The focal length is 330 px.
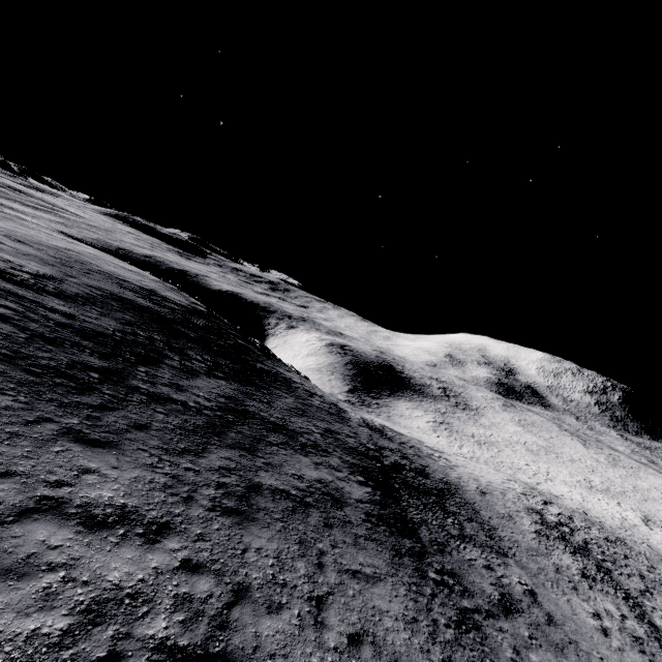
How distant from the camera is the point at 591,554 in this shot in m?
25.8

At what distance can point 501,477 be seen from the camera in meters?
38.3

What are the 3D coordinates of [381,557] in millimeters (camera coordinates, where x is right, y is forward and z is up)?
(1790, 11812, -8066)

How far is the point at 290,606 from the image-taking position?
7422mm

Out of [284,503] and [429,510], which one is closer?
[284,503]

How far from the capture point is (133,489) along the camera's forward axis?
791cm

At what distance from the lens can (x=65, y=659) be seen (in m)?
4.42

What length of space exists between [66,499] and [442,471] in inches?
1110

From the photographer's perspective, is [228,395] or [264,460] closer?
[264,460]

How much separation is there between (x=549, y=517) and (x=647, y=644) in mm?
13500

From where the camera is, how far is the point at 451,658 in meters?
8.95

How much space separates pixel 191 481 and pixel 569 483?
213 ft

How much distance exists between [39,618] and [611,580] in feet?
107

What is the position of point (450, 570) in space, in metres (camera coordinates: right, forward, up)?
(5.06, 14.01, -10.13)

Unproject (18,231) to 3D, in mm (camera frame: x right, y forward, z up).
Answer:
(-21846, 23109, 6969)

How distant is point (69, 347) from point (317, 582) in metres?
11.7

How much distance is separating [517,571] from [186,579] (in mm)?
19231

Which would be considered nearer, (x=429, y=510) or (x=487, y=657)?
(x=487, y=657)

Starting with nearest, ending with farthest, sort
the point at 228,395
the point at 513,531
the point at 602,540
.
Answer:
the point at 228,395 < the point at 513,531 < the point at 602,540

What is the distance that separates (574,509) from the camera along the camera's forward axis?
3809cm

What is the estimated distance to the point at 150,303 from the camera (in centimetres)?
2320

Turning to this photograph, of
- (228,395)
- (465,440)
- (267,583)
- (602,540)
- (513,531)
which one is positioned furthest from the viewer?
(465,440)

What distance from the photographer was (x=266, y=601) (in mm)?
7180
